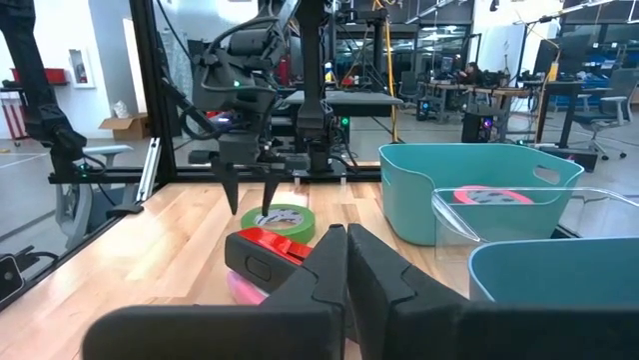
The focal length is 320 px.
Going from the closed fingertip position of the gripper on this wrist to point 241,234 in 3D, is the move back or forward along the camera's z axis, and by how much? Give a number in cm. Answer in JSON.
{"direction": "forward", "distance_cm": 24.9}

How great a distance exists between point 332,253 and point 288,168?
40.4 cm

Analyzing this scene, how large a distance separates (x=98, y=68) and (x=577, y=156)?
6112mm

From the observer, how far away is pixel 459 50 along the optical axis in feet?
15.786

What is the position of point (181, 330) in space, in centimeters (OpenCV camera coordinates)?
(-1.5, 1.6, 3.5)

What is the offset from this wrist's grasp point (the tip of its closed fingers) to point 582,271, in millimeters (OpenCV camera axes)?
(215, 57, 163)

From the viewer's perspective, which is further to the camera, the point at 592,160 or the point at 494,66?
the point at 494,66

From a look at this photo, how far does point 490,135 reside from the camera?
4248 millimetres

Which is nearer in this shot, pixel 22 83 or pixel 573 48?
pixel 22 83

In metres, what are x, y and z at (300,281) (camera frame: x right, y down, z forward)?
(-0.004, 0.020, 0.066)

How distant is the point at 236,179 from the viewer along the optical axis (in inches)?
20.36

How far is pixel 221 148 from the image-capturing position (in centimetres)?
43.2

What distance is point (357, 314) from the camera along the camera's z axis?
0.281 ft

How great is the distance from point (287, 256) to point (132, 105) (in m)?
5.707

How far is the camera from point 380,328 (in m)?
0.067

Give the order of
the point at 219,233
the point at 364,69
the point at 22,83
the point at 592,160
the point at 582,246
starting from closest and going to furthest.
1. the point at 582,246
2. the point at 219,233
3. the point at 22,83
4. the point at 364,69
5. the point at 592,160

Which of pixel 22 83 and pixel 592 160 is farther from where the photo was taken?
pixel 592 160

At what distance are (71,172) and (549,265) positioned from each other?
36.91 inches

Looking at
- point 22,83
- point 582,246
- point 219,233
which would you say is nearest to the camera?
point 582,246

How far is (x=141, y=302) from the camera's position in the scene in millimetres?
375

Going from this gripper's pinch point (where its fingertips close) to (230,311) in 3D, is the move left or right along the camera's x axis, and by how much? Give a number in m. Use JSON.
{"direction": "left", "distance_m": 0.020}

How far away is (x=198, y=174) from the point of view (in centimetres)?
79.3

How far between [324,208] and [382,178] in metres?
0.143

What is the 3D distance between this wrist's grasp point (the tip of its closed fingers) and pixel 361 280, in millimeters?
29

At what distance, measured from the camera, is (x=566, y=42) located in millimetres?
3478

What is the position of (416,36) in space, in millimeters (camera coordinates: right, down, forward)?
(1504, -2208, 4880)

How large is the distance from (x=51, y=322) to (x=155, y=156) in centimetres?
43.9
